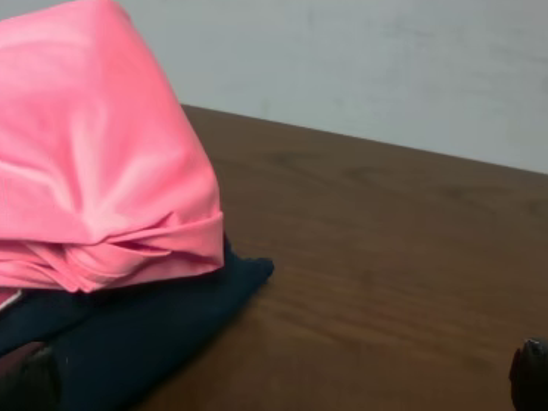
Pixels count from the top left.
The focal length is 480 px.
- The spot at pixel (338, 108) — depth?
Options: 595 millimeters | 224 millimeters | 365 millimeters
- 595 millimeters
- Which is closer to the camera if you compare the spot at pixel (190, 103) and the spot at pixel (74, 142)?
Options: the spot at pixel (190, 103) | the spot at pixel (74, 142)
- the spot at pixel (74, 142)
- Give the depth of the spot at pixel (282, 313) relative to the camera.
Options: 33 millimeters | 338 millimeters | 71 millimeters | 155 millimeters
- 338 millimeters
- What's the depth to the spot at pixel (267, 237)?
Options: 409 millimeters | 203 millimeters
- 409 millimeters
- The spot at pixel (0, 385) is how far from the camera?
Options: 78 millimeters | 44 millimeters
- 78 millimeters
